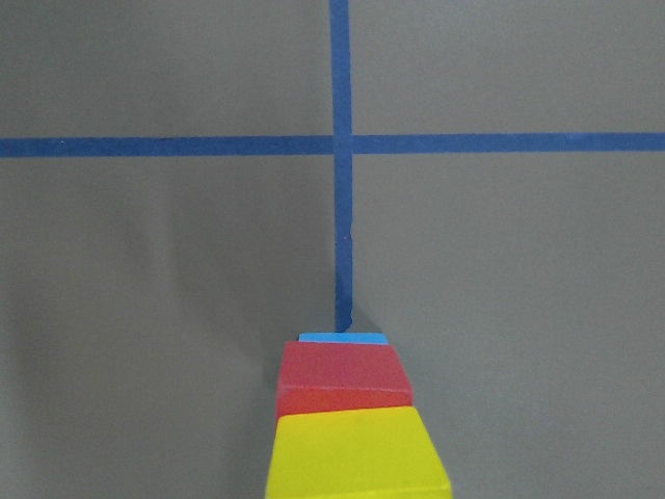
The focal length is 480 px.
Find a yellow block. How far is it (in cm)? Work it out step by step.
Location: (364, 452)
Opposite edges: (273, 452), (435, 452)
Size in the image = 435 - 273 = 162 px
True size ≈ 5.4 cm
Distance = focal length × true size / size in the image = 480 × 5.4 / 162 = 16.0 cm
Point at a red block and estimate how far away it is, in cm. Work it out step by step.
Location: (324, 376)
Opposite edges: (278, 380), (402, 368)
Size in the image = √((402 - 278)² + (380 - 368)²) = 125 px
True size ≈ 5.2 cm
Distance = focal length × true size / size in the image = 480 × 5.2 / 125 = 20.0 cm
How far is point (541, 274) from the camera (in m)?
0.275
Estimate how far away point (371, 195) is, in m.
0.266
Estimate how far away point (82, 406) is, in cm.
27.8
